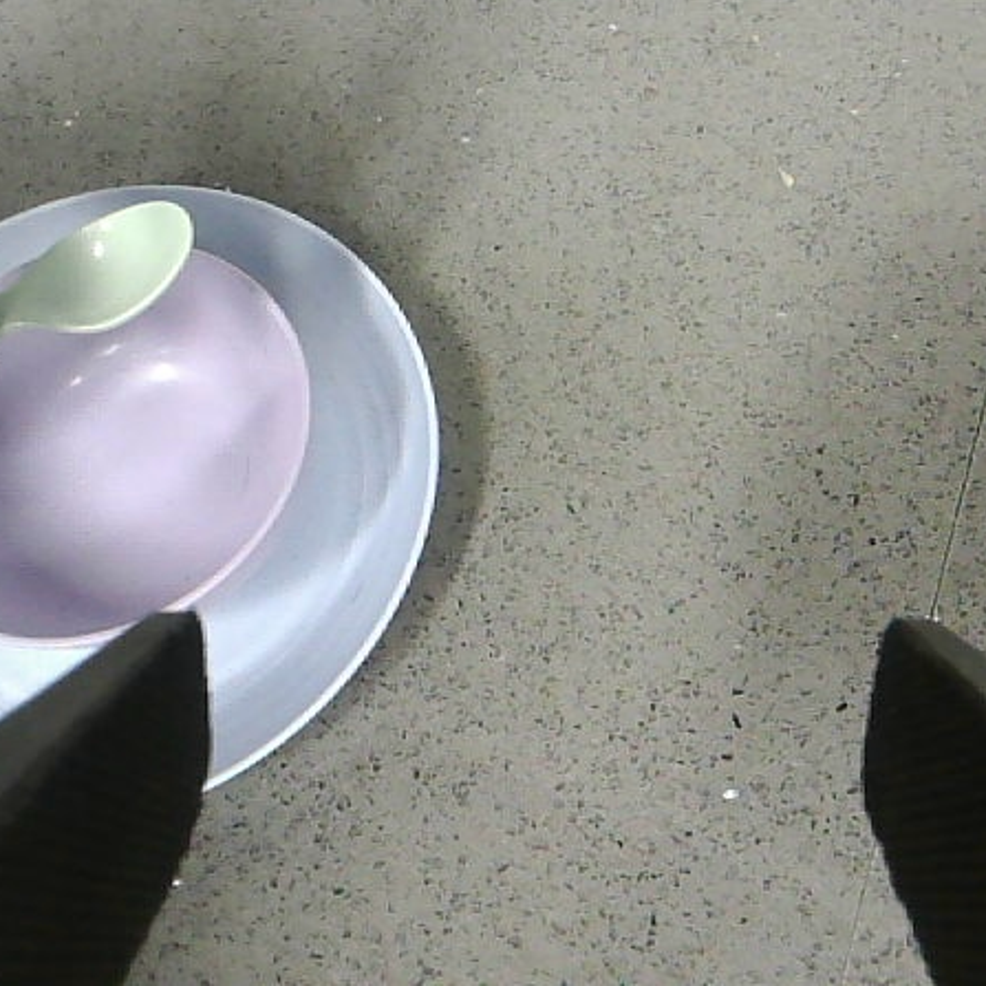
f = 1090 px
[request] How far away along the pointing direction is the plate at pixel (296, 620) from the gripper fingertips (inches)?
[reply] 8.6 in or so.
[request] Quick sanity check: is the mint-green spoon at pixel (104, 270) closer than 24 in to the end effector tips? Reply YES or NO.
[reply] YES
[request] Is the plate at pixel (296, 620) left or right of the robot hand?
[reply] I'd say left.
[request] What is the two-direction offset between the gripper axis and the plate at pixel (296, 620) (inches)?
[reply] Shift 3.3 in to the left and 4.8 in down.
